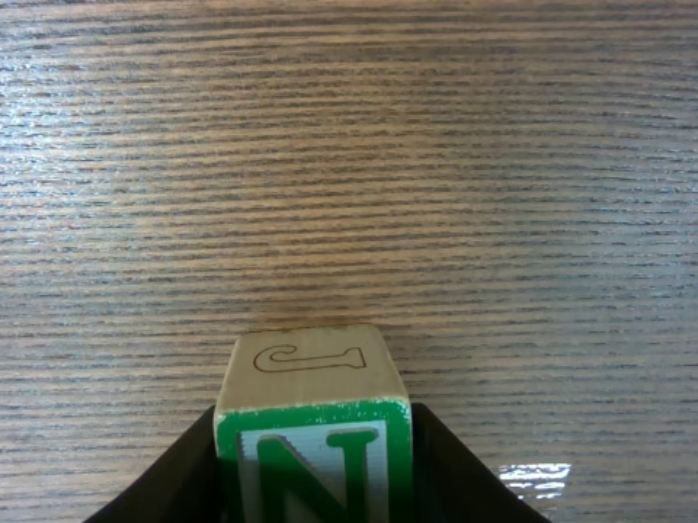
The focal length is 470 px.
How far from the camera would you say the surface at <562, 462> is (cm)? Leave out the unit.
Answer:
11.4
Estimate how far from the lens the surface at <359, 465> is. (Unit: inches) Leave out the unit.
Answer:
2.9
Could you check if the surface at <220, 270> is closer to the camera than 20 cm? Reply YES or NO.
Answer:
YES
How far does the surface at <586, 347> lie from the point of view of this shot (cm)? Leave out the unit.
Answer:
10.7
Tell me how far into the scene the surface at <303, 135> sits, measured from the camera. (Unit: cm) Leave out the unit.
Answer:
9.2
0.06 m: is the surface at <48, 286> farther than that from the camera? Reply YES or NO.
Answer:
YES
